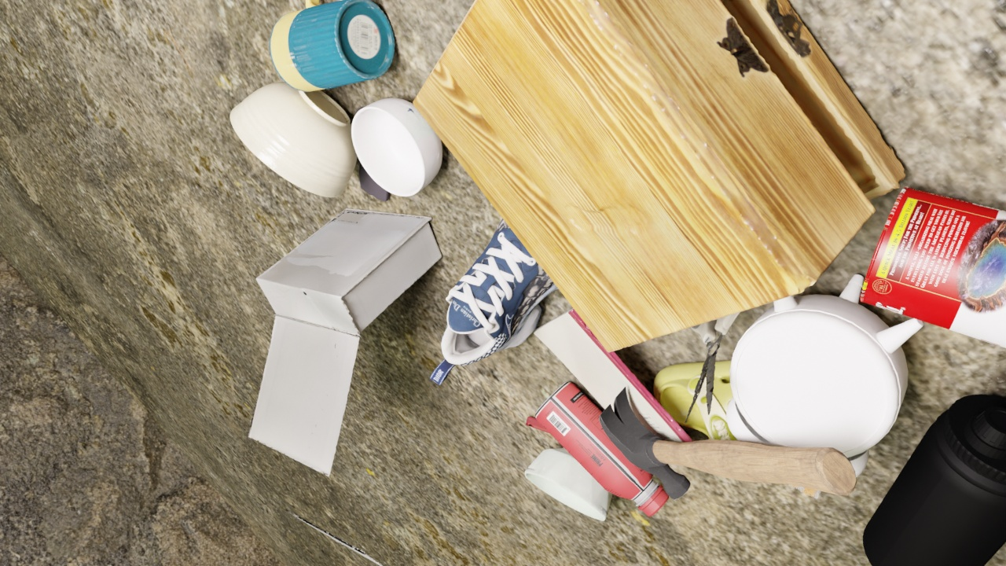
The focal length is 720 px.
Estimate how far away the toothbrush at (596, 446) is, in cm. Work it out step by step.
Opposite edges: (548, 400), (651, 483)
Actual size across the line of sight: about 16.8 cm
Size in the image = sqrt((651 - 548)^2 + (483 - 400)^2) = 132 px
Depth = focal length * actual size / size in the image = 720 * 16.8 / 132 = 91.6 cm
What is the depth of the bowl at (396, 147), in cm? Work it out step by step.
Opposite edges: (361, 107), (423, 188)
Actual size across the line of sight: about 11.1 cm
Size in the image = sqrt((423 - 361)^2 + (188 - 107)^2) = 102 px
Depth = focal length * actual size / size in the image = 720 * 11.1 / 102 = 78.4 cm
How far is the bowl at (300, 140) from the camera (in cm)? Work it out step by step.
Opposite edges: (233, 108), (347, 184)
Actual size across the line of sight: about 15.7 cm
Size in the image = sqrt((347 - 233)^2 + (184 - 108)^2) = 137 px
Depth = focal length * actual size / size in the image = 720 * 15.7 / 137 = 82.5 cm
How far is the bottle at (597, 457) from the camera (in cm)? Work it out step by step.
Opposite edges: (547, 399), (658, 511)
Actual size across the line of sight: about 18.6 cm
Size in the image = sqrt((658 - 547)^2 + (511 - 399)^2) = 158 px
Depth = focal length * actual size / size in the image = 720 * 18.6 / 158 = 84.8 cm
